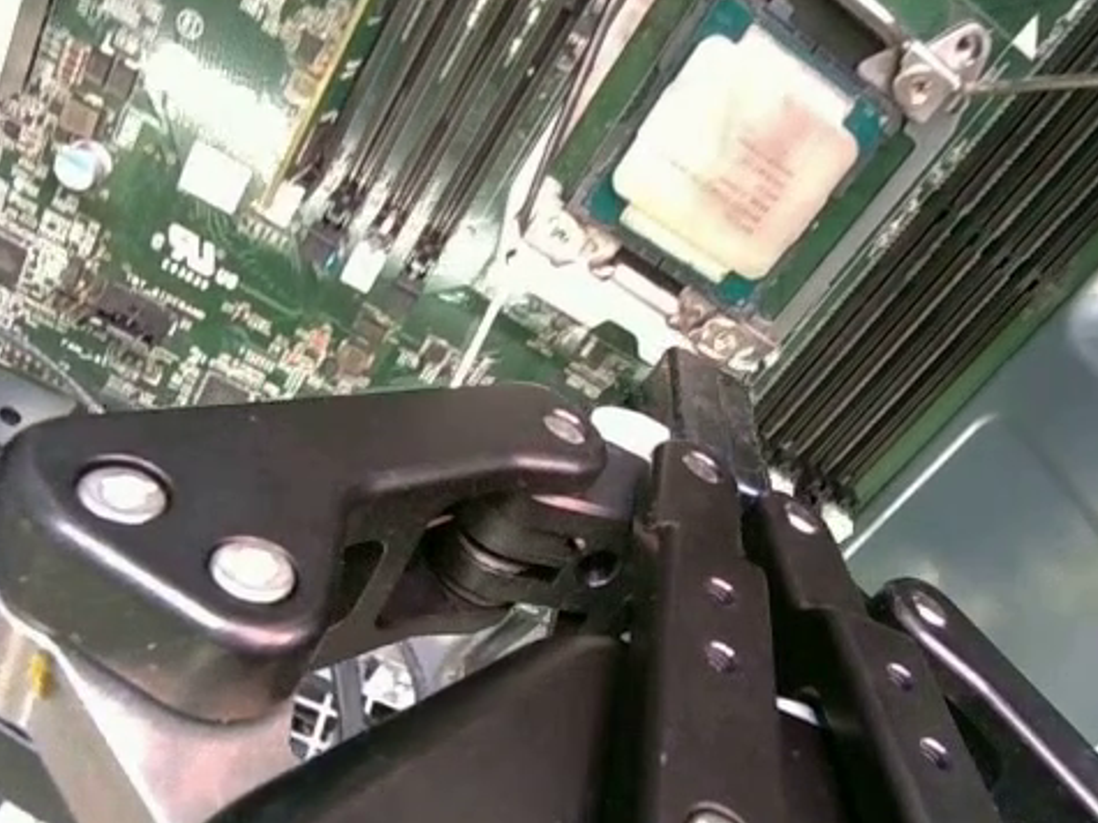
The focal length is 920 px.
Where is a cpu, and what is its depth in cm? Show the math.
Pixel: (740, 144)
Edge pixels: (669, 250), (806, 64)
Span in pixels = √((806 - 669)² + (250 - 64)²) = 231 px
True span ≈ 4.8 cm
Depth = focal length × true span / span in pixels = 920 × 4.8 / 231 = 19.1 cm
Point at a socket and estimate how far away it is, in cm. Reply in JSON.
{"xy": [907, 79], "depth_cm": 19.2}
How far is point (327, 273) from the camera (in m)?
0.219
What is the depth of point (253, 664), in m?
0.066
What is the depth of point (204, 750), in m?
0.067
